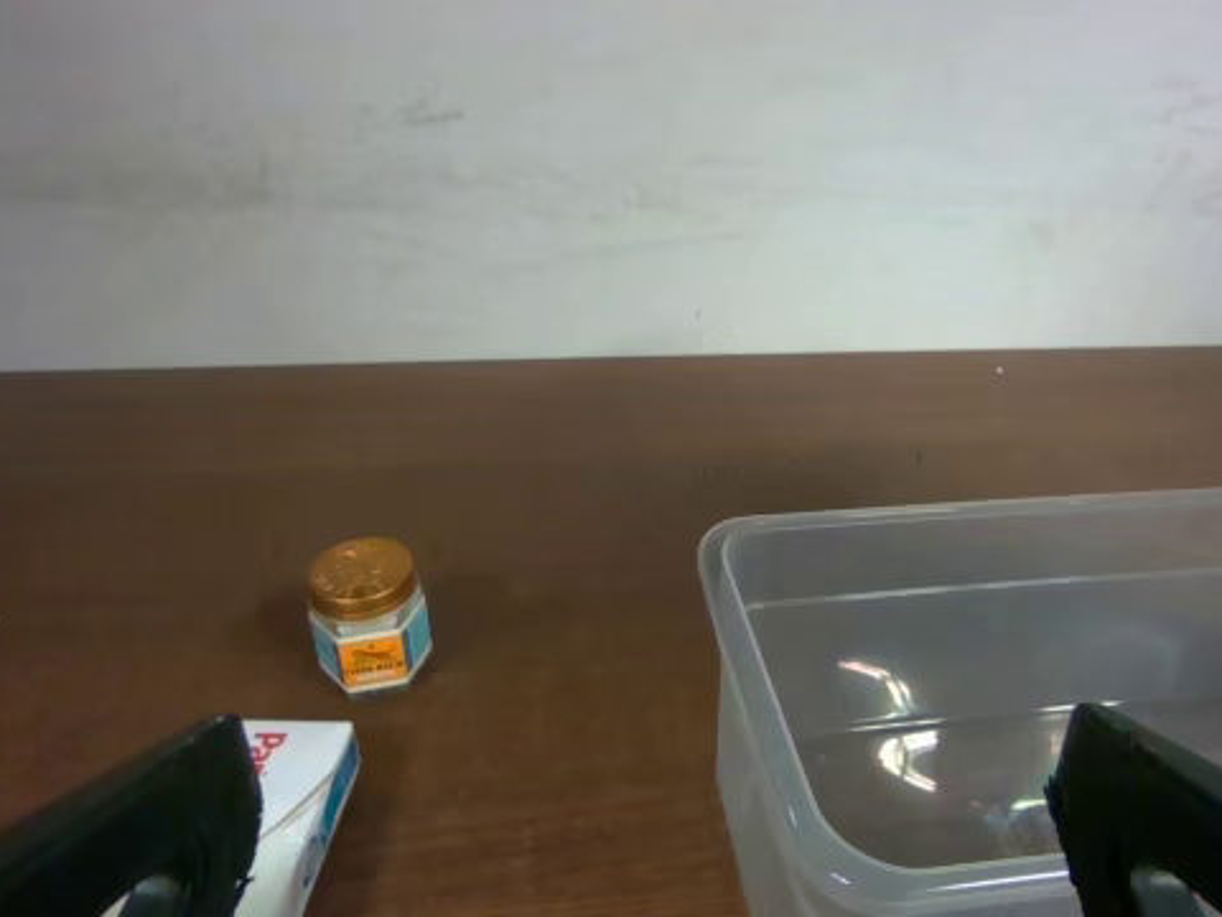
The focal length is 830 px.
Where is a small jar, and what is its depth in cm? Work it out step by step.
Position in the image: (370, 615)
Edge pixels: (356, 542), (380, 688)
Apparent size = sqrt((380 - 356)^2 + (688 - 542)^2) = 148 px
Actual size ≈ 5.7 cm
Distance from the camera = focal length * actual size / apparent size = 830 * 5.7 / 148 = 32.0 cm
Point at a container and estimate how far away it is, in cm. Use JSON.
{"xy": [925, 625], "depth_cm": 29.6}
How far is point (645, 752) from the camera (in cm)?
30.5
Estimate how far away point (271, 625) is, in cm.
35.6
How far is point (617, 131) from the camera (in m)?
0.556
